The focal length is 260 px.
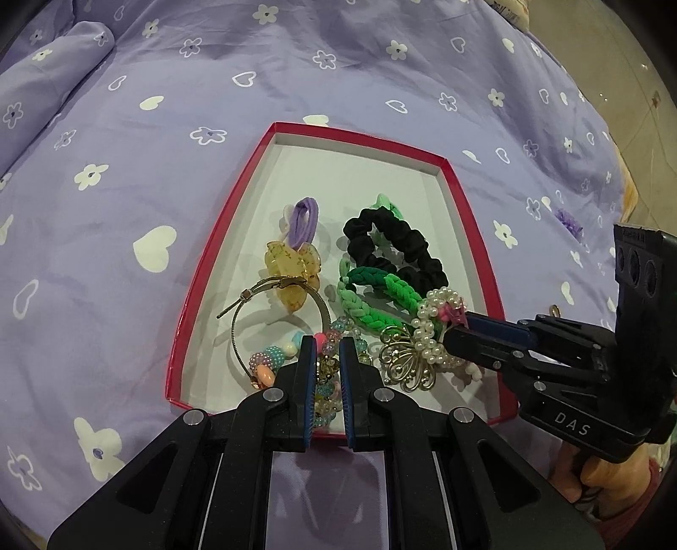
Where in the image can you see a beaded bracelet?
[326,385]

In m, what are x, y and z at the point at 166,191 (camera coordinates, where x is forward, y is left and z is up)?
(0.189, 0.141, 0.076)

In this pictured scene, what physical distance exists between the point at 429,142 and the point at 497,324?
0.293 meters

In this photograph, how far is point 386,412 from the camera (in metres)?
0.071

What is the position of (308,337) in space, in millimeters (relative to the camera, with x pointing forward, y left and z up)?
(113, 8, -26)

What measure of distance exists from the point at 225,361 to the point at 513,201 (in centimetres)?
42.7

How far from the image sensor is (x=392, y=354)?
0.508 ft

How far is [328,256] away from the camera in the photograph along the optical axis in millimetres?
199

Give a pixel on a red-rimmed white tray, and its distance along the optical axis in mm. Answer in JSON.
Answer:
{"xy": [448, 169], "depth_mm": 267}

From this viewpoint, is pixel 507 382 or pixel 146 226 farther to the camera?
pixel 146 226

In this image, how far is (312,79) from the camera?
0.316 m

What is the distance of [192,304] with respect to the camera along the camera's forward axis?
0.452 ft

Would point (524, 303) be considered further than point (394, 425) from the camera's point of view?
Yes

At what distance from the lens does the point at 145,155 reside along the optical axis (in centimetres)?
20.2

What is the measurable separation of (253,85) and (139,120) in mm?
170

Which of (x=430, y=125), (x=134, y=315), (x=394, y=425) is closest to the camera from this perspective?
(x=394, y=425)

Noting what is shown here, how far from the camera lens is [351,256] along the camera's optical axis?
0.637ft

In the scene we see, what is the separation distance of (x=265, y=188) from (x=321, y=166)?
2.71 inches

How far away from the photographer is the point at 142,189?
184mm
